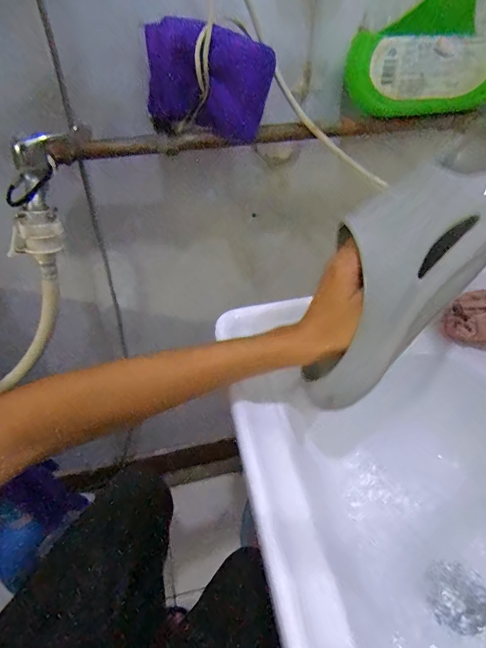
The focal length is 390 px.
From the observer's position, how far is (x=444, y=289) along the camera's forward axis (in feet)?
0.985

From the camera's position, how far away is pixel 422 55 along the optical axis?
0.434m

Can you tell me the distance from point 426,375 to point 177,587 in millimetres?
819

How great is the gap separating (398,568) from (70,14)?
0.657 m

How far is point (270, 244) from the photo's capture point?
67.1cm

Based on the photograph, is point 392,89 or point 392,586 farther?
point 392,89

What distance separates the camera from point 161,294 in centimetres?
69.1

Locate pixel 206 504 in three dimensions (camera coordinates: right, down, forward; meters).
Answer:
(-0.095, 0.475, 1.029)

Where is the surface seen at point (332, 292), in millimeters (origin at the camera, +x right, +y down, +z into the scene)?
(78, -27, 340)

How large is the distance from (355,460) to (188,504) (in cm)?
68.4

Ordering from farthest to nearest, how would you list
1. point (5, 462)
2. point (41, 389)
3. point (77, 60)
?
point (77, 60), point (41, 389), point (5, 462)

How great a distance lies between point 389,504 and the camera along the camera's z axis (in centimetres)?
44.3

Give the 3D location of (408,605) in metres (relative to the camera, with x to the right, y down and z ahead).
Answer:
(0.161, 0.274, 0.381)

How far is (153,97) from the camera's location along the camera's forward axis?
438 millimetres

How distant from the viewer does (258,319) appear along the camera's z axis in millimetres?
477

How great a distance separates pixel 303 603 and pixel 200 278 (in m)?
0.515

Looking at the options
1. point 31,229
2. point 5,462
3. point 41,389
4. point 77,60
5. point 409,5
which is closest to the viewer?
point 5,462

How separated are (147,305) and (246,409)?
37.6cm

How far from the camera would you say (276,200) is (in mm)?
608

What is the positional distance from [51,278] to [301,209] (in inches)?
15.14

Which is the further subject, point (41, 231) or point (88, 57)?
point (88, 57)

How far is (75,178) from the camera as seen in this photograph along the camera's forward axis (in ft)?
1.531
